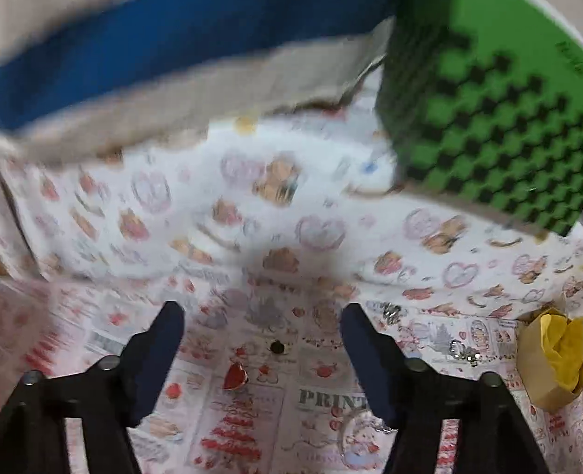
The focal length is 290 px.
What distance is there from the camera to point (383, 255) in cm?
21.4

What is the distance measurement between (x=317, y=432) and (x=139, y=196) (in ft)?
0.72

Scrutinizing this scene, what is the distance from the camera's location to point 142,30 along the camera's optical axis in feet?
0.35

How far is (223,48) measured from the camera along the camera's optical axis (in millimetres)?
128

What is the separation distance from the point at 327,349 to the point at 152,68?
231 mm

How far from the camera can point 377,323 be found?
0.24 meters

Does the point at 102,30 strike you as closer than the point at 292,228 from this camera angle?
Yes

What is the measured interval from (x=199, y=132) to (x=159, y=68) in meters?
0.05

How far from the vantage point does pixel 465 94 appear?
11.3 cm

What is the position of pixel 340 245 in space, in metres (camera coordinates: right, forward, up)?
(0.037, 0.213, -0.006)

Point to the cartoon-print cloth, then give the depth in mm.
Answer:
(168,210), 208 mm

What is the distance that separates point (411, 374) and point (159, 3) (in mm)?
194

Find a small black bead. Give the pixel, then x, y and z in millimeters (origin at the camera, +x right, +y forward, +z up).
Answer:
(276, 347), at (-10, 209, -85)

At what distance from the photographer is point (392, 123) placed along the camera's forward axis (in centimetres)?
18.6

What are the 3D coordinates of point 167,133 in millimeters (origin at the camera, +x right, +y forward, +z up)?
(-82, 169, 70)

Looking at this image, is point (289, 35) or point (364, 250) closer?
point (289, 35)

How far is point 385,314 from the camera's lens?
25.0 centimetres

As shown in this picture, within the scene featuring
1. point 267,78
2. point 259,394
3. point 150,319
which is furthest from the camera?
point 150,319

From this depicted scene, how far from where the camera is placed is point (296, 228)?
0.21 metres

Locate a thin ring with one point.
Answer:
(354, 425)

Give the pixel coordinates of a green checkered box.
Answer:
[493,107]
